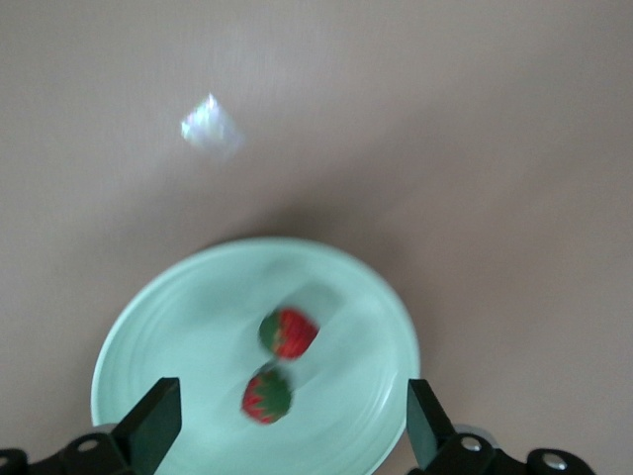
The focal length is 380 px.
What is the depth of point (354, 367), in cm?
25.9
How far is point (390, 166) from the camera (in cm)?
24.2
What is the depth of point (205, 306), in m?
0.230
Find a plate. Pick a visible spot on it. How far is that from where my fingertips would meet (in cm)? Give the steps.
Where the fingertips would meet: at (295, 386), depth ≈ 16.4 cm
Plate: at (178, 327), depth ≈ 22.9 cm
Ahead = object depth − fingertip depth = 22.9 − 16.4 = 6.5 cm
Right of the fingertips ≈ -7.4 cm
Down from the fingertips ≈ -1.1 cm
Total distance = √(ahead² + right² + down²) = √(6.5² + (-7.4)² + (-1.1)²) = 9.9 cm
